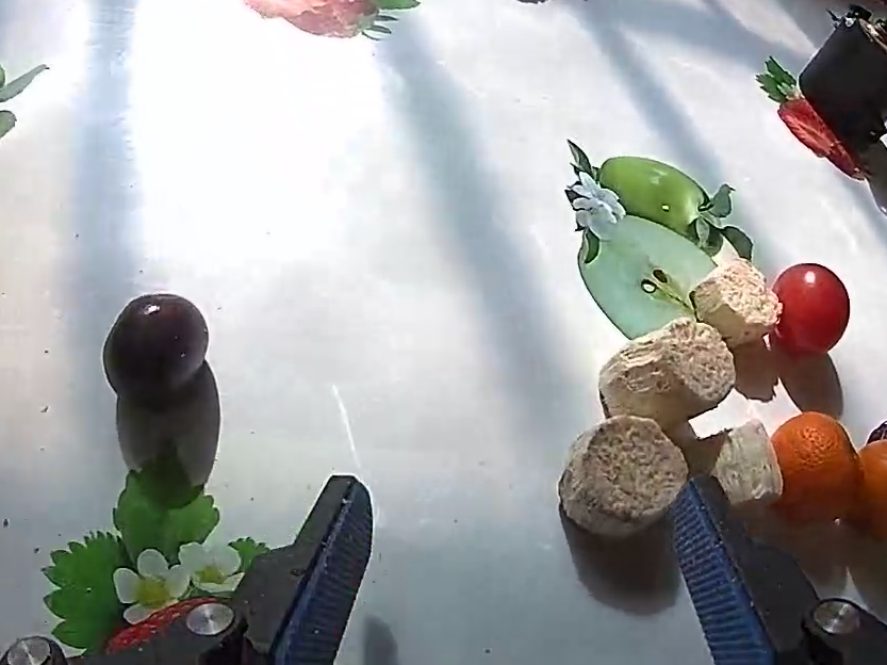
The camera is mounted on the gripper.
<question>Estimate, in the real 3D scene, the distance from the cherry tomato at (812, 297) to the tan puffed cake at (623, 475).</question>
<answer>approx. 9.9 centimeters</answer>
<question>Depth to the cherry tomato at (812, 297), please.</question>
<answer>approx. 19.9 centimeters</answer>
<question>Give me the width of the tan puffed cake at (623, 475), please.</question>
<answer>approx. 3.0 centimeters</answer>
